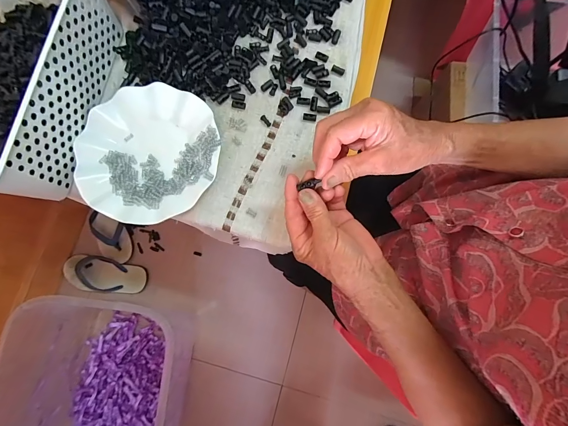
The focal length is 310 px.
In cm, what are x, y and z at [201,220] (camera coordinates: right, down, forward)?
(-10.7, 0.9, 39.6)

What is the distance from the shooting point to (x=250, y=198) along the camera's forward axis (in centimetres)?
39.8

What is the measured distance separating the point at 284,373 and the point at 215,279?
0.32 metres

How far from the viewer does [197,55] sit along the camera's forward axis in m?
0.42

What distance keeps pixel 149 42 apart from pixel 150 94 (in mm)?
71

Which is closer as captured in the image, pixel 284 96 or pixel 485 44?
pixel 284 96

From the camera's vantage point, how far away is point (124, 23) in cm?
43.2

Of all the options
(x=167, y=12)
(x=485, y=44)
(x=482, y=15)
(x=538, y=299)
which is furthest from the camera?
(x=482, y=15)

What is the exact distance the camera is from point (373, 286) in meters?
0.31

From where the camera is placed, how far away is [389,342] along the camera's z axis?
0.31 m

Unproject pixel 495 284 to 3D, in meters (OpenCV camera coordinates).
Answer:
(0.198, 0.067, 0.286)

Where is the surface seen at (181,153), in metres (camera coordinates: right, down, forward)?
(-0.136, -0.079, 0.405)

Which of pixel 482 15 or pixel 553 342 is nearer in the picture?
pixel 553 342

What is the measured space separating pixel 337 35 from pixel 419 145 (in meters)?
0.24

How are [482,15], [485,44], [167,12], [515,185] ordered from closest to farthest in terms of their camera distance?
[515,185] → [167,12] → [485,44] → [482,15]

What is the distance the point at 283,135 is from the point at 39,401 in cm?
96.1

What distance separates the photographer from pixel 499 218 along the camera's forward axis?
29.5 cm

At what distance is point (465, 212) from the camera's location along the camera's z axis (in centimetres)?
35.0

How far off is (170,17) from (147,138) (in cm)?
15.9

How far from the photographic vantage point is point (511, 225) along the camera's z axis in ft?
0.96

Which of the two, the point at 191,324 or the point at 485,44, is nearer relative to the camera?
the point at 485,44

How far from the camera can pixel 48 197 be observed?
15.11 inches

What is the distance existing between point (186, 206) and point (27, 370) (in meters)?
0.80
